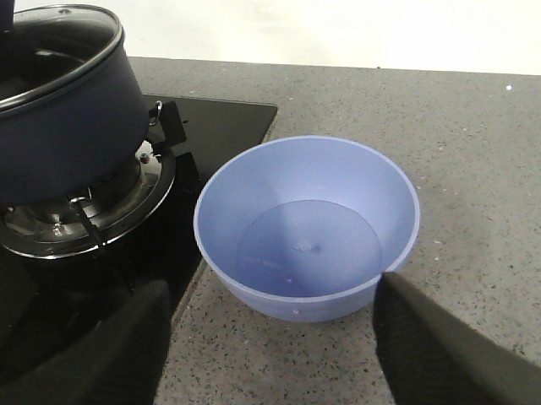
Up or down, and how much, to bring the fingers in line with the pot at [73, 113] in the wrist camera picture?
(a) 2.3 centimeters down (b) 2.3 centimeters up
b
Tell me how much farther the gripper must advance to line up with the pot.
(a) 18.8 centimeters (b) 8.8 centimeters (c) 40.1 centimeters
a
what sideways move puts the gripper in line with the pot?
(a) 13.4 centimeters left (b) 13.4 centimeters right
a
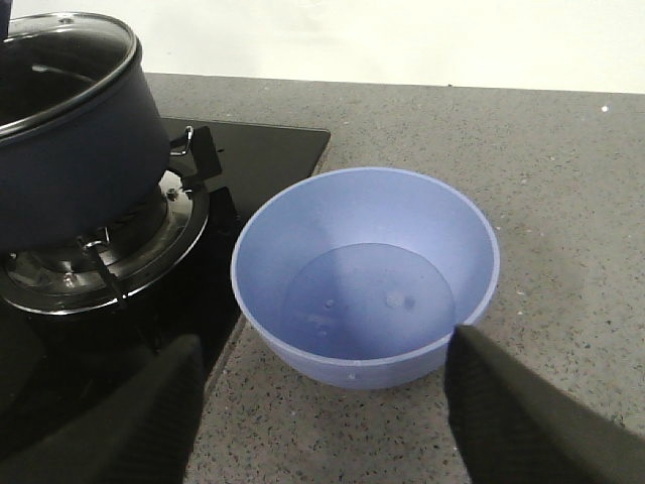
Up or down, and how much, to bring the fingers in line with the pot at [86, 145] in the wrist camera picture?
1.7 centimeters up
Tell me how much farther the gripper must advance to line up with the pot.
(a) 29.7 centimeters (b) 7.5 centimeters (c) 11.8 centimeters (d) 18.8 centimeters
d
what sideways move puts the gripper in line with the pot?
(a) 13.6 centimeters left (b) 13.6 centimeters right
a
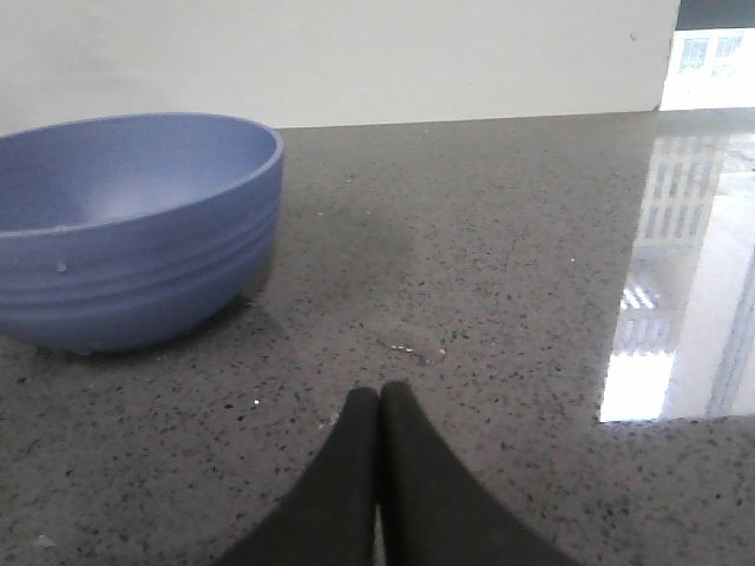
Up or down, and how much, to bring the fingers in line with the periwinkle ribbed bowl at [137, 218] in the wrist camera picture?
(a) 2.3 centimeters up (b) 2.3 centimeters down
a
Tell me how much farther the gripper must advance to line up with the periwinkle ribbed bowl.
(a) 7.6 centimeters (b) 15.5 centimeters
a
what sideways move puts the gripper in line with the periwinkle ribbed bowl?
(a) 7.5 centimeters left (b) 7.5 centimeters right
a
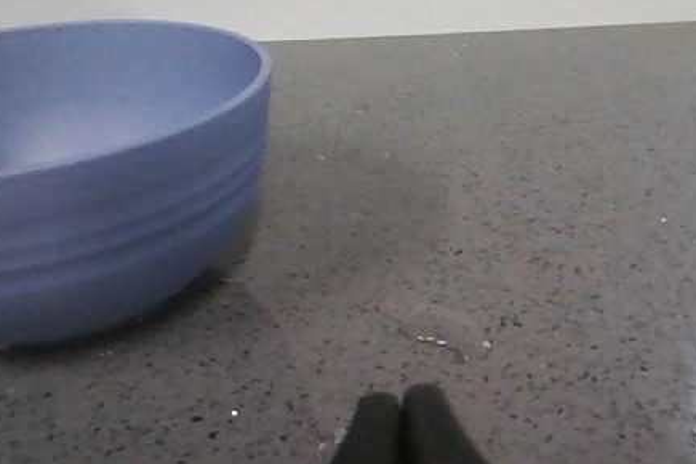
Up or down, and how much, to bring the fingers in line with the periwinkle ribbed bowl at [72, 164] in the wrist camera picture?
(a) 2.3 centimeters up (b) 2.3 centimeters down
a
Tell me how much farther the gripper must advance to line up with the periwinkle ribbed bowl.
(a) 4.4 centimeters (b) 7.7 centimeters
b
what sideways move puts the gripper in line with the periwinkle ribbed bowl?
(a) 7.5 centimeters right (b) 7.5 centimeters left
b
